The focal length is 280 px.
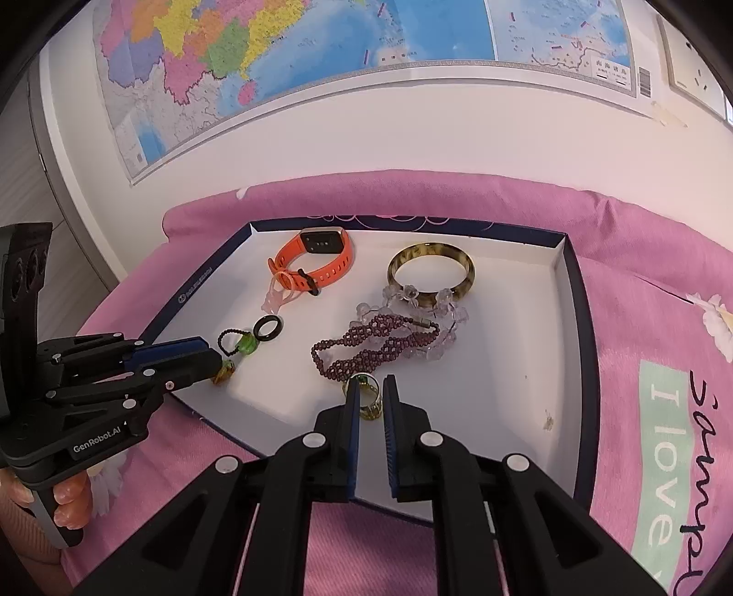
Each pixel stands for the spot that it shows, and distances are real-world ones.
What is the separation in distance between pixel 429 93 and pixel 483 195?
109 mm

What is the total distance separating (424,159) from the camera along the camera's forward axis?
24.2 cm

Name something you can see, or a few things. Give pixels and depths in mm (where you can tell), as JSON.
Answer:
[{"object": "purple beaded bracelet", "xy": [376, 344]}, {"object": "green stone", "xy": [369, 397], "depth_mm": 142}, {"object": "amber bangle", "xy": [431, 271]}]

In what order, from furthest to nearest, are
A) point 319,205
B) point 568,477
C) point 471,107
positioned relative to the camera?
point 319,205, point 471,107, point 568,477

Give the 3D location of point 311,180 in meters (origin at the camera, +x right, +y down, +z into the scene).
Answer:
(-0.066, -0.160, 0.296)

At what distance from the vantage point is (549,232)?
6.34 inches

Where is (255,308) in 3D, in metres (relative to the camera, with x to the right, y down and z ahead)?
(-0.090, -0.007, 0.211)

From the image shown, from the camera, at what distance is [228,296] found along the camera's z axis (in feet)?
0.76

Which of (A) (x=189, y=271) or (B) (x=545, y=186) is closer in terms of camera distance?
(B) (x=545, y=186)

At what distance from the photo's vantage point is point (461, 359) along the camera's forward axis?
14.8cm

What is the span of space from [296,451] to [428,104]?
275 mm

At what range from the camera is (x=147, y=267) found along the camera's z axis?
14.39 inches

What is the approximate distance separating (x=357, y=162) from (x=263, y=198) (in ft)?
0.46

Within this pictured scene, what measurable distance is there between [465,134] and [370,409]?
0.24 m

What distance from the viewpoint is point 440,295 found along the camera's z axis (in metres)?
0.16

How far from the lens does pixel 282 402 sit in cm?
15.2

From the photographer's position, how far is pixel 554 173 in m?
0.19

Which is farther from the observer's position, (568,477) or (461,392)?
(461,392)
